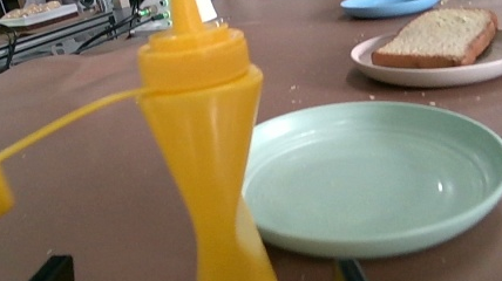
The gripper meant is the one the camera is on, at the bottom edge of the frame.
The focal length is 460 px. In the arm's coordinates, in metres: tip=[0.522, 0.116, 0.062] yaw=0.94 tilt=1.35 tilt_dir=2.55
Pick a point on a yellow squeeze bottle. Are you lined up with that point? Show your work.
Yellow squeeze bottle: pixel (199, 98)
Going straight down, the gripper lands at: (207, 268)
Offset right in the picture ≈ 0.012 m
Offset up in the picture ≈ -0.004 m
Picture right, in the arm's axes = (cos(yaw), sin(yaw)) = (cos(0.94), sin(0.94)) = (0.590, 0.808)
Picture up, in the arm's axes = (-sin(yaw), cos(yaw)) = (-0.808, 0.590)
Move = offset right × picture right + offset up × picture up = 0.012 × (0.590, 0.808) + (-0.004) × (-0.808, 0.590) = (0.010, 0.007) m
New position = tip + move = (0.522, 0.116) + (0.010, 0.007) = (0.532, 0.123) m
Length of the move = √(0.010² + 0.007²) = 0.012 m
Lined up (within 0.02 m)? 0.012 < 0.02, so yes
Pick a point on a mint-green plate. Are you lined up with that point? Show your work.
Mint-green plate: pixel (355, 178)
Going straight down, the gripper lands at: (207, 268)
Offset right in the picture ≈ 0.087 m
Offset up in the picture ≈ 0.155 m
Picture right, in the arm's axes = (cos(yaw), sin(yaw)) = (cos(0.94), sin(0.94)) = (0.590, 0.808)
Picture up, in the arm's axes = (-sin(yaw), cos(yaw)) = (-0.808, 0.590)
Move = offset right × picture right + offset up × picture up = 0.087 × (0.590, 0.808) + 0.155 × (-0.808, 0.590) = (-0.074, 0.162) m
New position = tip + move = (0.522, 0.116) + (-0.074, 0.162) = (0.448, 0.278) m
Length of the move = √((-0.074)² + 0.162²) = 0.178 m
Lined up (within 0.02 m)? 0.178 ≥ 0.02, so no
